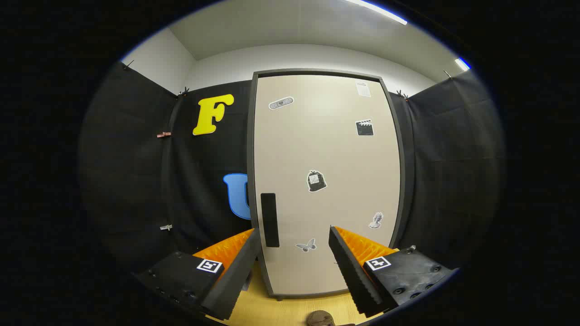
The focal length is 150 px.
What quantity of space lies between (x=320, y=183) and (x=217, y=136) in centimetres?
69.9

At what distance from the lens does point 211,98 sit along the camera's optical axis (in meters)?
0.74

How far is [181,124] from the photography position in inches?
28.58

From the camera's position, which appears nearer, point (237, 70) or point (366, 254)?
point (366, 254)

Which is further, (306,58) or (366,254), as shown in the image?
(306,58)

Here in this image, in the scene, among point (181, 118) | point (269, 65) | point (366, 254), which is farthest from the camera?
point (269, 65)

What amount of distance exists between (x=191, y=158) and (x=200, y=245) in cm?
65.8

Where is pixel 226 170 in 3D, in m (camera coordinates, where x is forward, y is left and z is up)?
(0.759, 0.368, -0.007)

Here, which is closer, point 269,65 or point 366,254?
point 366,254

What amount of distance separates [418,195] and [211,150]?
4.616 ft

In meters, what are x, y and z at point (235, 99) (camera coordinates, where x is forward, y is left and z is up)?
(0.761, 0.352, 0.485)

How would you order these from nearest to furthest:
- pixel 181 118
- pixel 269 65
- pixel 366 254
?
pixel 366 254 < pixel 181 118 < pixel 269 65

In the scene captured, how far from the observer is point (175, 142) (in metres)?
0.72

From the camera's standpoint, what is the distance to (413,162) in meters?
0.79

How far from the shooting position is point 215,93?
74.9 centimetres

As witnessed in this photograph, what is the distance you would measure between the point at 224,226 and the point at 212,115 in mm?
766

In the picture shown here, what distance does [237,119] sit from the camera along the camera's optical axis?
761 millimetres

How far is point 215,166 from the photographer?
2.475ft

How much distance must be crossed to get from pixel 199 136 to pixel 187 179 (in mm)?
309

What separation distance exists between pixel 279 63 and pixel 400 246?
1.91 meters

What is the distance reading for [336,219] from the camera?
0.32m

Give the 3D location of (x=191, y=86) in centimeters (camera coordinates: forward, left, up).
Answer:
(75.1, 77.6, 72.4)

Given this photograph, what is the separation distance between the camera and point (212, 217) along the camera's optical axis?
0.75 m
